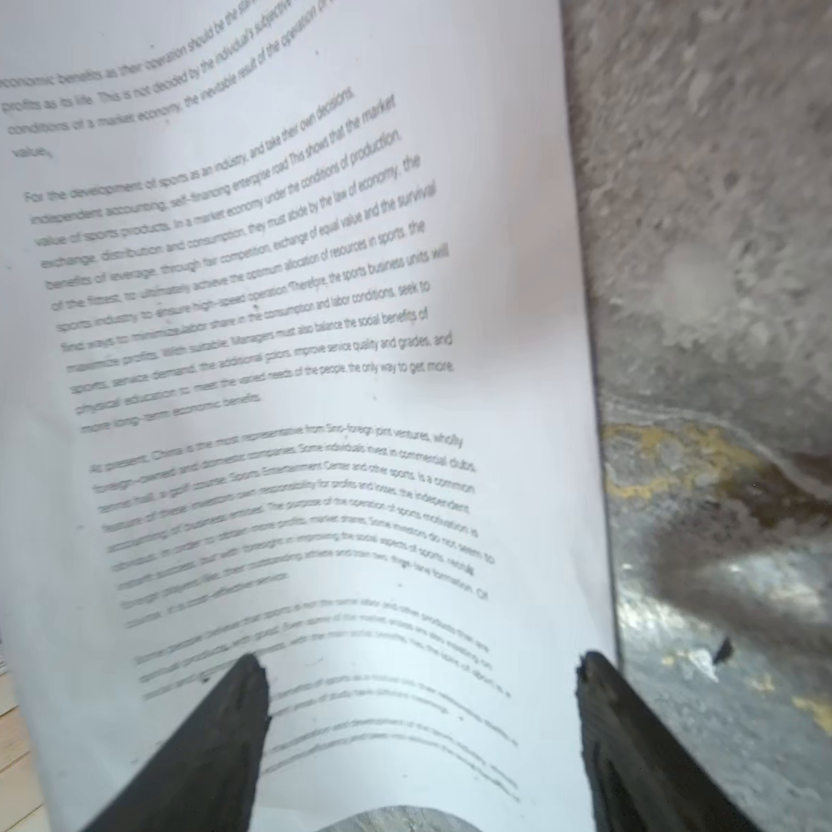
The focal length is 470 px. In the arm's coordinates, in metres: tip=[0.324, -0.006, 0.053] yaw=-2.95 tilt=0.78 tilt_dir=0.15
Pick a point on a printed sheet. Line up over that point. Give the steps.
Printed sheet: pixel (253, 291)
Where the gripper would land: (518, 580)
Error right in the picture ≈ -0.093 m
Error up in the picture ≈ 0.056 m
Picture right, in the arm's axes = (cos(yaw), sin(yaw)) = (cos(-2.95), sin(-2.95)) = (-0.982, -0.190)
Picture up, in the arm's axes = (-sin(yaw), cos(yaw)) = (0.190, -0.982)
Move = error right × picture right + error up × picture up = -0.093 × (-0.982, -0.190) + 0.056 × (0.190, -0.982) = (0.102, -0.037) m
New position = tip + move = (0.324, -0.006) + (0.102, -0.037) = (0.426, -0.043) m
Length of the move = √(0.102² + (-0.037)²) = 0.109 m
Lined up already (within 0.02 m)? 0.109 ≥ 0.02, so no
